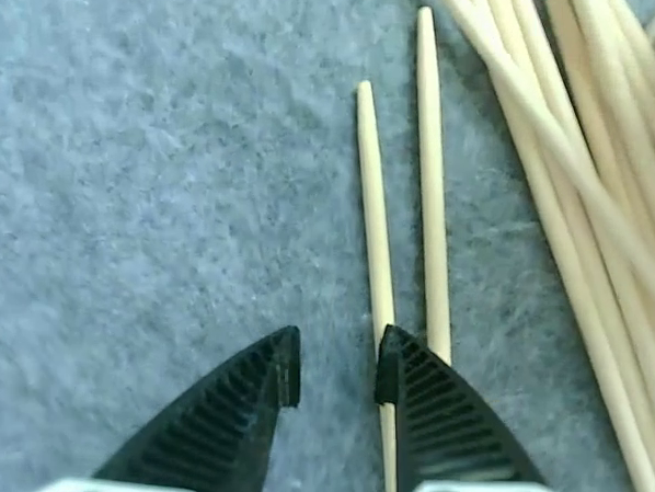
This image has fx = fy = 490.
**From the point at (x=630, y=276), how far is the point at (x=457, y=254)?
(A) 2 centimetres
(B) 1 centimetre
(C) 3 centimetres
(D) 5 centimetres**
(D) 5 centimetres

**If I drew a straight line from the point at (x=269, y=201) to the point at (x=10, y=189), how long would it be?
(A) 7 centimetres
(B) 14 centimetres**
(A) 7 centimetres

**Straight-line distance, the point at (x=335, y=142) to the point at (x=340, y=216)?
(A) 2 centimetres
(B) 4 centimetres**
(A) 2 centimetres

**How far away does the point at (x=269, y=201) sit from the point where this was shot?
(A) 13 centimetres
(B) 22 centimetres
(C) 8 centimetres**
(A) 13 centimetres

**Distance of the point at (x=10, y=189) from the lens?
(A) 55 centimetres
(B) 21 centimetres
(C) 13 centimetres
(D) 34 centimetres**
(C) 13 centimetres

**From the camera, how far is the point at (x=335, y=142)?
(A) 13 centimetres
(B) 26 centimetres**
(A) 13 centimetres

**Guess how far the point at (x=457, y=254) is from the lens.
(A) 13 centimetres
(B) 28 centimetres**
(A) 13 centimetres

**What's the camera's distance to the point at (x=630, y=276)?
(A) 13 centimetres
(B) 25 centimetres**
(A) 13 centimetres

